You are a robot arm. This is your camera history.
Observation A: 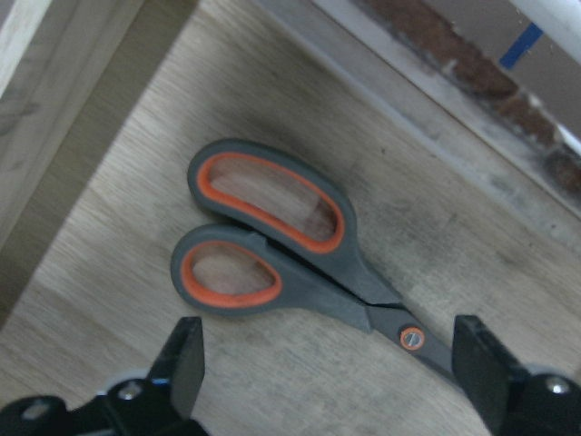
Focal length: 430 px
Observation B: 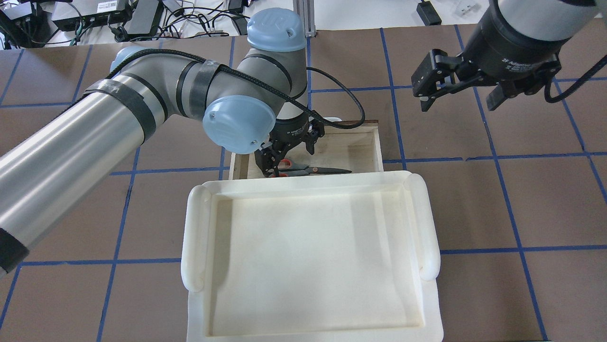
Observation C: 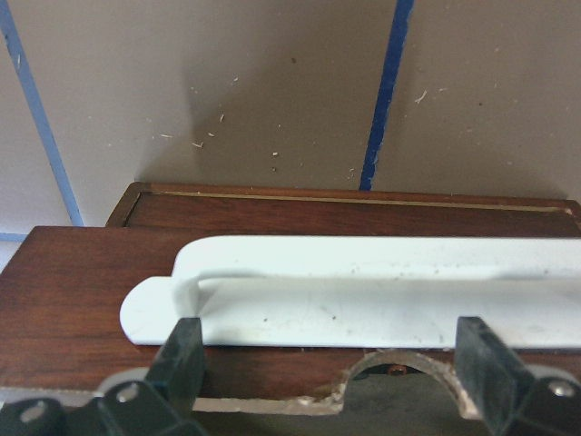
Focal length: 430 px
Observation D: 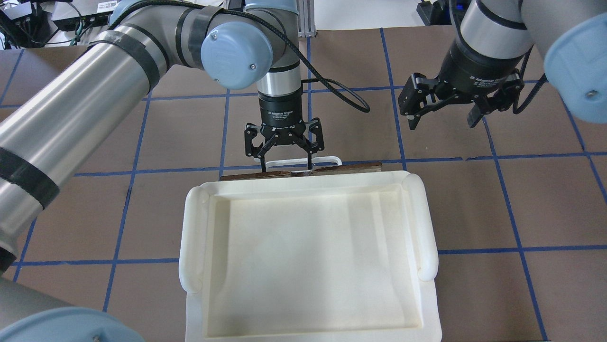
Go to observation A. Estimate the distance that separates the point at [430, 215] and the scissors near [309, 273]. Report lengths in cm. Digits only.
6

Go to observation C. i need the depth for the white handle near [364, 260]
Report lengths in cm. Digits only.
15

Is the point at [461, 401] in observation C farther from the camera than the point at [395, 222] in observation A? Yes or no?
no

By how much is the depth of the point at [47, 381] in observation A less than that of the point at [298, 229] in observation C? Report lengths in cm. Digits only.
9

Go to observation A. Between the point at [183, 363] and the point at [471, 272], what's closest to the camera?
point at [183, 363]

